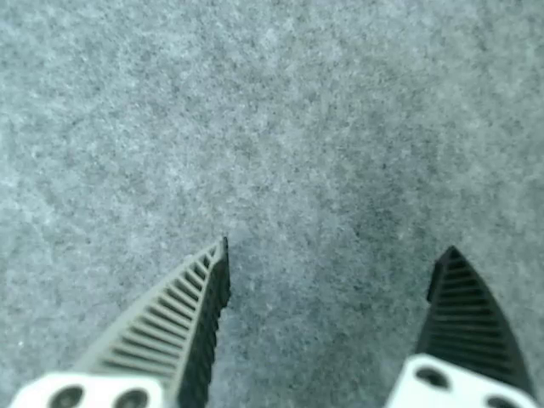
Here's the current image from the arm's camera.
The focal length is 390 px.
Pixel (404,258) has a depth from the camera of 15.0 centimetres.
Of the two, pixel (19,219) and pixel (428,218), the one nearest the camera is pixel (19,219).
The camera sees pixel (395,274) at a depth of 14.9 centimetres.
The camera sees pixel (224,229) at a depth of 13.9 centimetres.
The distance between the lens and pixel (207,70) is 13.6 centimetres.
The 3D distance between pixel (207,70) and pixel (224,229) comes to 5.6 centimetres.
